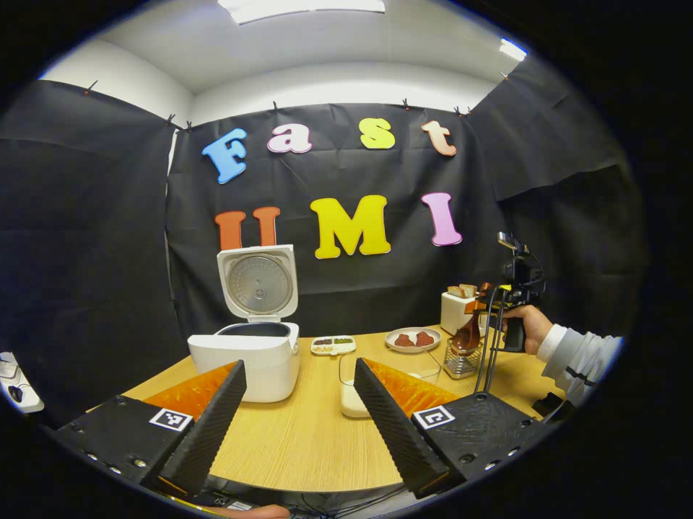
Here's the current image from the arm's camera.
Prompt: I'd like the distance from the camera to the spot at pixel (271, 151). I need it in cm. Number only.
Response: 95.4

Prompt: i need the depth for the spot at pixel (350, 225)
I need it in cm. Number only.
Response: 97.7

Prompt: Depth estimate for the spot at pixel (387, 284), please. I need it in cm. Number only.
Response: 98.3

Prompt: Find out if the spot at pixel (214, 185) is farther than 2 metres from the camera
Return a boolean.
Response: False

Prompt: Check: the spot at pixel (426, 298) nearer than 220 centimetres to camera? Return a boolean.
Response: True

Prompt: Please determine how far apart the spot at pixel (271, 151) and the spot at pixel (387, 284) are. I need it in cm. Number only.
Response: 88.3

